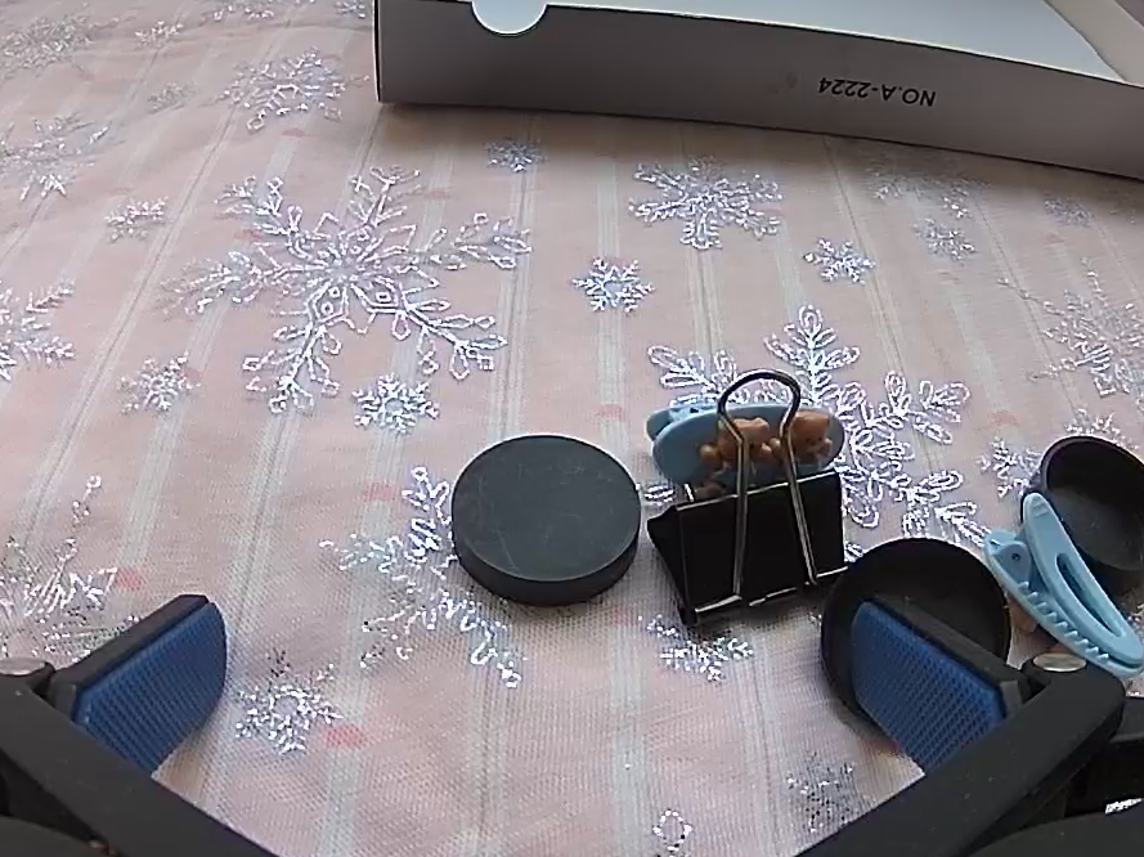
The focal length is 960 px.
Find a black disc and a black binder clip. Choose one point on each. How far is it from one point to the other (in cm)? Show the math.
Black disc: at (546, 516), depth ≈ 16.5 cm
Black binder clip: at (753, 544), depth ≈ 16.0 cm
Gap in the image plane ≈ 3.6 cm
Depth gap = 16.5 - 16.0 = 0.5 cm
Distance = √(gap in the image plane² + depth gap²) = √(3.6² + 0.5²) = 3.6 cm
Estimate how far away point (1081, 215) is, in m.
0.265
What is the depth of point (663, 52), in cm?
26.2
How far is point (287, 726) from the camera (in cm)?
14.2
